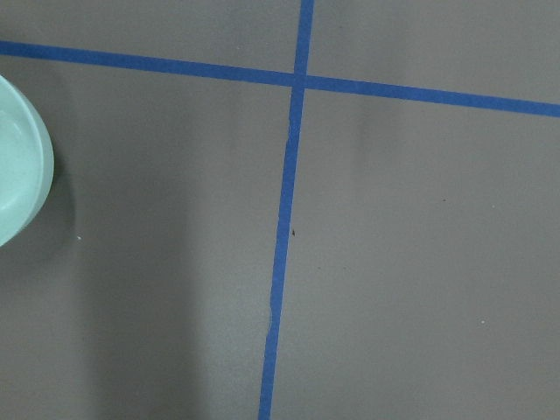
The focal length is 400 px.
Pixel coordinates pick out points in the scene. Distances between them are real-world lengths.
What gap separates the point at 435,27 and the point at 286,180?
0.168 meters

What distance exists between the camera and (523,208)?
1.114 ft

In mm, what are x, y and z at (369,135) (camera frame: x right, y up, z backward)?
(72, 59, -323)

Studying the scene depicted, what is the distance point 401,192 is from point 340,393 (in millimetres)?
180

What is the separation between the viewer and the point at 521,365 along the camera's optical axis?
14.01 inches

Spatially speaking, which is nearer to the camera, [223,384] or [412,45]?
[412,45]

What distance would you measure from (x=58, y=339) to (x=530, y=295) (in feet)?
1.307

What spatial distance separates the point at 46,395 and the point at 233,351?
157 millimetres

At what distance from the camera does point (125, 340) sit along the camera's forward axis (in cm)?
32.9

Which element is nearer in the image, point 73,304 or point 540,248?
point 73,304

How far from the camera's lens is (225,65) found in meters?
0.310

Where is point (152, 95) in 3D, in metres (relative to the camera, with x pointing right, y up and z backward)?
(-0.098, 0.086, -0.309)

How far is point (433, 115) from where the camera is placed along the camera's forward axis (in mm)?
325

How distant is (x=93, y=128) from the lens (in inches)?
12.16

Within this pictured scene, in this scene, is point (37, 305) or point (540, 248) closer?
point (37, 305)

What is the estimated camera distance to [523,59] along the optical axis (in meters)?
0.325

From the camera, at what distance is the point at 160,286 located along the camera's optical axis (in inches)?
12.85

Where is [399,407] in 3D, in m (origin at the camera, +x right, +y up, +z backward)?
(0.104, -0.174, -0.352)

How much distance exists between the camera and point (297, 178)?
324 millimetres

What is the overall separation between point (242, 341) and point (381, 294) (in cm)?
12.3

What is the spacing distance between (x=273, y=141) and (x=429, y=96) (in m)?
0.130
